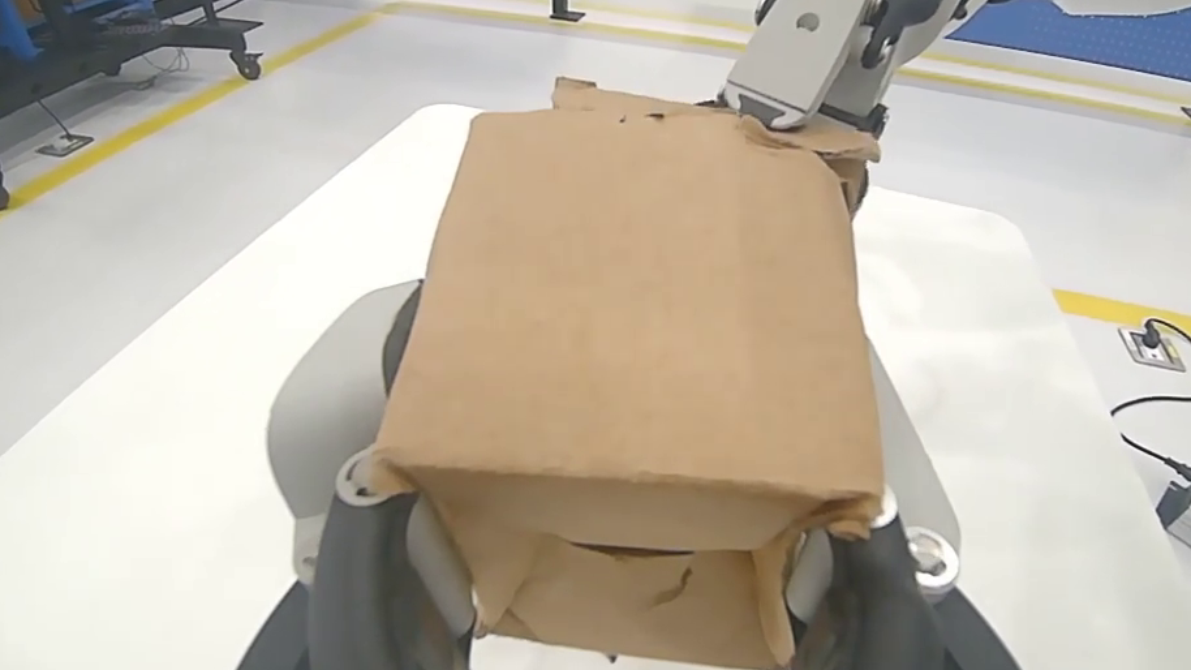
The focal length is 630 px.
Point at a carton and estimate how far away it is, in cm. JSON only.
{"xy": [633, 330], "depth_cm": 10.0}
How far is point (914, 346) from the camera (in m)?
0.423
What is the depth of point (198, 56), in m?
2.306
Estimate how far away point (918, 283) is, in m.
0.481
